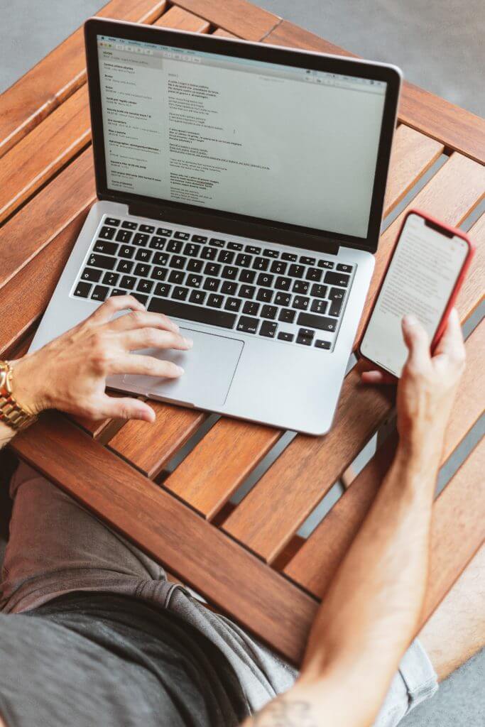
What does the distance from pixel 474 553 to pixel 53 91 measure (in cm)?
89

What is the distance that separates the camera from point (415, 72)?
6.04 feet

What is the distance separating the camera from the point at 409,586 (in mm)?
663

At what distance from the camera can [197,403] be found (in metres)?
0.80

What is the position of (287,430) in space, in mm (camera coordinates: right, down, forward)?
(52, 78, 781)

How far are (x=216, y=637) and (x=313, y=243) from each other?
1.66 ft

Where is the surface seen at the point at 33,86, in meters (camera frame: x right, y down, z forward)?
(-0.33, -0.43, 1.05)

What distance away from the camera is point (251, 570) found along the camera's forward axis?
0.72 meters

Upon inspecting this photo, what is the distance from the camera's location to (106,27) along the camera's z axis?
758 millimetres

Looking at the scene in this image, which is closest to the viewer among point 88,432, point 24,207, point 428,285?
point 428,285

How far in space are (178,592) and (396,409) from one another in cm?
36

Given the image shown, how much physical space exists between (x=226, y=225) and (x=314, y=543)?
42 cm

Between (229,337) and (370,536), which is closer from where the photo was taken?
(370,536)

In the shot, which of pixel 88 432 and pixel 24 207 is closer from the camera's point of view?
pixel 88 432

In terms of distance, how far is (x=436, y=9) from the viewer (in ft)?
6.40

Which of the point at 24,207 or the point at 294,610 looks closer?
the point at 294,610

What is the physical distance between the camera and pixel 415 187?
1.56 meters

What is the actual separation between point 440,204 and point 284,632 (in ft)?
1.92

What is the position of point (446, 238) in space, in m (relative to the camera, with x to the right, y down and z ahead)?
(0.20, -0.12, 0.64)

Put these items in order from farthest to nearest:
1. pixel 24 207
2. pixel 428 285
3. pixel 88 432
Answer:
pixel 24 207 > pixel 88 432 > pixel 428 285

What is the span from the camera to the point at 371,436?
0.79 metres

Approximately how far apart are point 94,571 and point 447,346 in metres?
0.56

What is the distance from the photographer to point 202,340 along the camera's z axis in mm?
831
